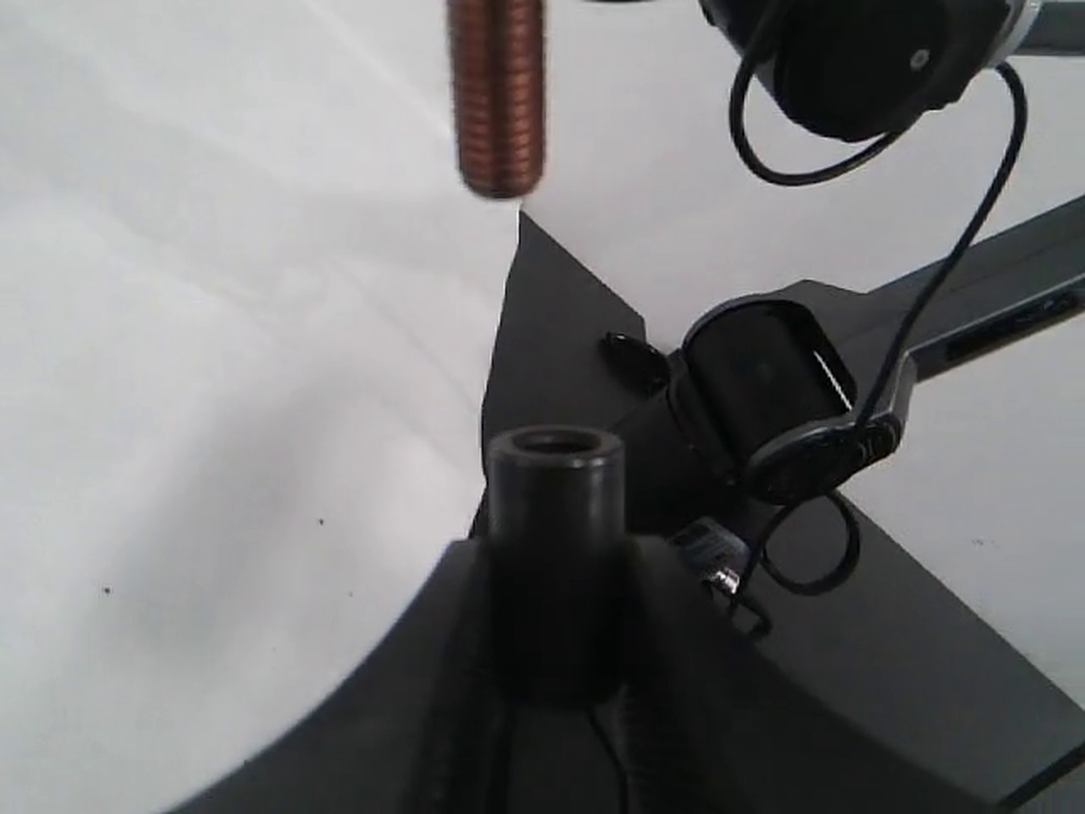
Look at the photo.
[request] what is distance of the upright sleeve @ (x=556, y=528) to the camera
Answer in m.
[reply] The upright sleeve @ (x=556, y=528) sits about 0.103 meters away.
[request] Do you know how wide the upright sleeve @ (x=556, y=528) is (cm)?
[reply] About 1.7 centimeters across.
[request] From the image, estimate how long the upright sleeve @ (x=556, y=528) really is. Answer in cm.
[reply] 3.6 centimeters or so.
